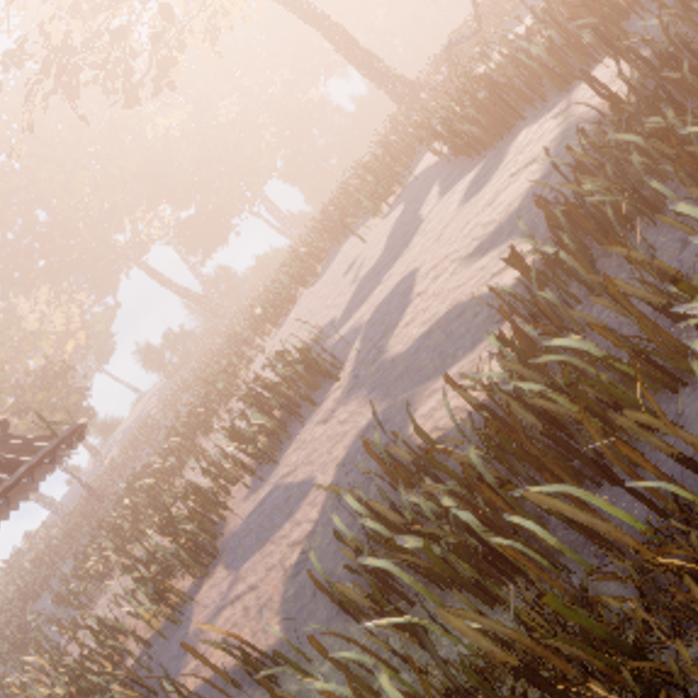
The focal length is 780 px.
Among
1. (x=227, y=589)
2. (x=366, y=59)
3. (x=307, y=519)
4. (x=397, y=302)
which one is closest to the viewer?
(x=307, y=519)

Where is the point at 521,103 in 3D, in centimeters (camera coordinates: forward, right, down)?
(1857, 352, -527)

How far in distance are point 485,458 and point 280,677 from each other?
359cm

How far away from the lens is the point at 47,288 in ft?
189

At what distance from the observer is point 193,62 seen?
246ft

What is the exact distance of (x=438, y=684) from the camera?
7035 millimetres

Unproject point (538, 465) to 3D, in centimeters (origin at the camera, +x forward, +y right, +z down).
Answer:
(784, 171, 115)

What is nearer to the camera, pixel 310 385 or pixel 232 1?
pixel 310 385

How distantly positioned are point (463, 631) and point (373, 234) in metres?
20.0

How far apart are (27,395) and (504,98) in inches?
1166

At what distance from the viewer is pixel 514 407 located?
23.2 ft

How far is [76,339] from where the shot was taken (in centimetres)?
6402

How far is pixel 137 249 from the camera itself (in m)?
75.3

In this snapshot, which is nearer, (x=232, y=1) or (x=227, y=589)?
(x=227, y=589)

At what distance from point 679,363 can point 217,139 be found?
58081 mm

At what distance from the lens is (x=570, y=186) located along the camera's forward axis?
10.7 metres

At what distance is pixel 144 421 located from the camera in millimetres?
51646

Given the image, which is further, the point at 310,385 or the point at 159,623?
the point at 310,385

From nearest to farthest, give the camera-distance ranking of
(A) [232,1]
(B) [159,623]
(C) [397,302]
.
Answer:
(B) [159,623] < (C) [397,302] < (A) [232,1]

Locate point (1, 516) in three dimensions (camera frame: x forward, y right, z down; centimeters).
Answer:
(2729, -1325, 642)

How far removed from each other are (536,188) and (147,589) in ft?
34.7

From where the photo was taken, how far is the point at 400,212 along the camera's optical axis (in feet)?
74.1

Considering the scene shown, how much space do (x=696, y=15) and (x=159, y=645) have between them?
13823 millimetres
